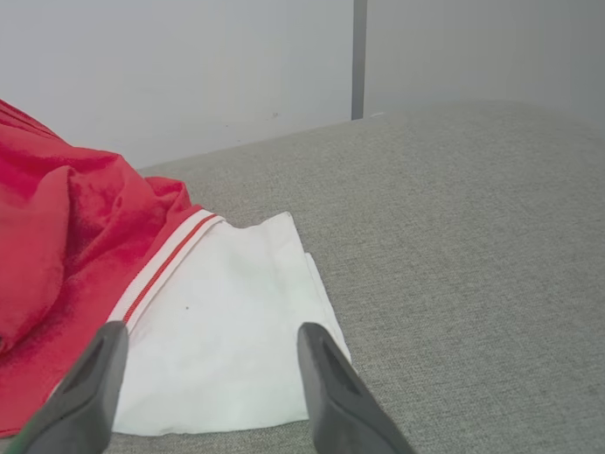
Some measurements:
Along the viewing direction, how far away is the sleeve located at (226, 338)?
20.4 cm

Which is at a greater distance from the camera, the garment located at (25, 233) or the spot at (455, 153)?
the spot at (455, 153)

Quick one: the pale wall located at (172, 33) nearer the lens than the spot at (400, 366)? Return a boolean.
false

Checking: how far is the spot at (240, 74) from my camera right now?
52.9 cm

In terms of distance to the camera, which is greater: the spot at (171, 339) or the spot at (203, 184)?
the spot at (203, 184)

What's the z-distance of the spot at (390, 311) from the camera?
22.6 cm

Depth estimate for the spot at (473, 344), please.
21.2 cm

